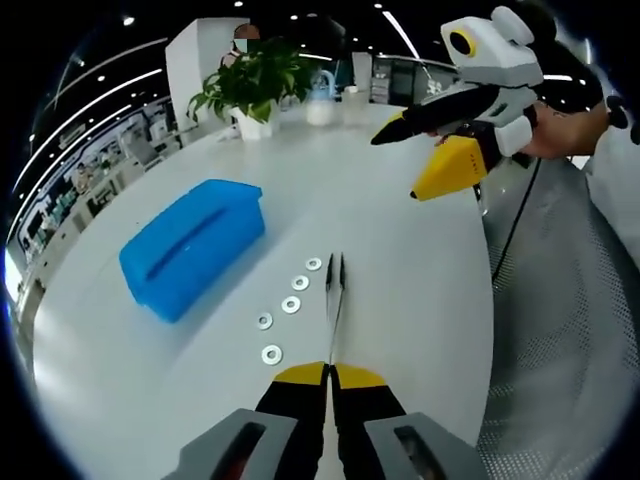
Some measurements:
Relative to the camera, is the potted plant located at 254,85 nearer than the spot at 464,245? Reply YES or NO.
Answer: NO
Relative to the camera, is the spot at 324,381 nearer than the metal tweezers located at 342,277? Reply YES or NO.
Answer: YES
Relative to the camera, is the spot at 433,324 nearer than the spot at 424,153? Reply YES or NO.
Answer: YES
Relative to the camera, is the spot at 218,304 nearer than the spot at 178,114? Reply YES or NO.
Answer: YES
